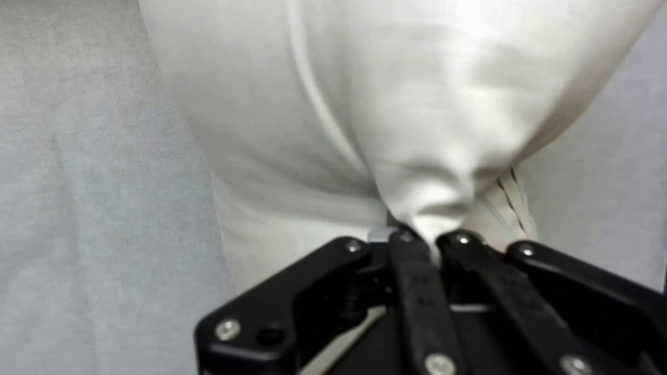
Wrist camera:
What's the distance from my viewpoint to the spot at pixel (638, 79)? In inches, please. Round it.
12 inches
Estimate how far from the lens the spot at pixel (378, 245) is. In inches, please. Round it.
5 inches
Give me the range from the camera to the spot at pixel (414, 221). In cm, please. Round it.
14 centimeters
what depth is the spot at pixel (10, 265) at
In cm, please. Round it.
36 centimeters
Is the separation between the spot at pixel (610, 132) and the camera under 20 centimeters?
No
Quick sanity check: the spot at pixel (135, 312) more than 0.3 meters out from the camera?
Yes
